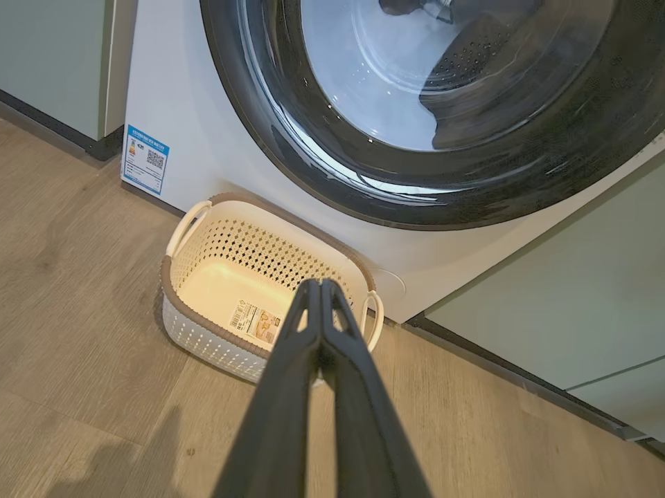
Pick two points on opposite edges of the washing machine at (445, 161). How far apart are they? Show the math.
Physical size ~ 71.6 cm
Edge pixels: (122, 161), (646, 161)
Size in pixels = 646 - 122 = 524 px
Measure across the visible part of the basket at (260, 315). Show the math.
Physical size ~ 24.6 cm
Edge pixels: (232, 373), (307, 223)
Size in pixels = sqrt((307 - 232)**2 + (373 - 223)**2) = 168 px
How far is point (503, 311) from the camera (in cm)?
59.4
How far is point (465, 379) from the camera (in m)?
0.729
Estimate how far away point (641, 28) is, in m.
0.273
